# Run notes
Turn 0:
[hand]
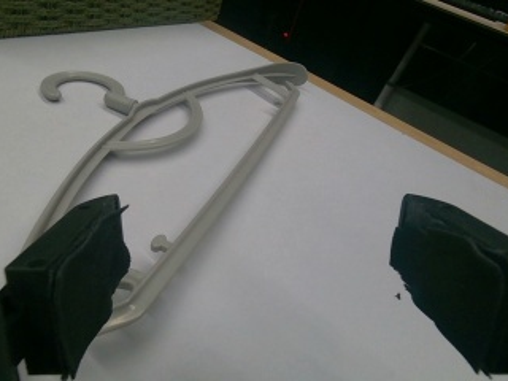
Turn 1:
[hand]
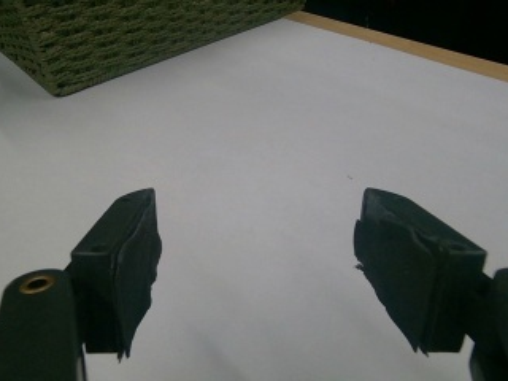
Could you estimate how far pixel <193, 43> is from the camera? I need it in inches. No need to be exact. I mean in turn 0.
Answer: 17
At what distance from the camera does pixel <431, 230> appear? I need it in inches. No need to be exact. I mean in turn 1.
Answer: 3
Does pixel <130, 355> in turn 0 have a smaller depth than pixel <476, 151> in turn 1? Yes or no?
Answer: yes
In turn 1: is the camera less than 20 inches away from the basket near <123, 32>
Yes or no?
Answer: yes
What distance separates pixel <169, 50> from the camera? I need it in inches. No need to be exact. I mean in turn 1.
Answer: 15
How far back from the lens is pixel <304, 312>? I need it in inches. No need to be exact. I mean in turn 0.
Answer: 7
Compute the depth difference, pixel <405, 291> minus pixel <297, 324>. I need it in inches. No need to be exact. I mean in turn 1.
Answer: -3
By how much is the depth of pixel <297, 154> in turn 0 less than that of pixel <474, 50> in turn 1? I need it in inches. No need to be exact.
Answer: 44
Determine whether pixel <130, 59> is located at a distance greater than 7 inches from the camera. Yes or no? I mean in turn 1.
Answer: yes
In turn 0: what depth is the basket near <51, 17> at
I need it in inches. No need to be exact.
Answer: 13
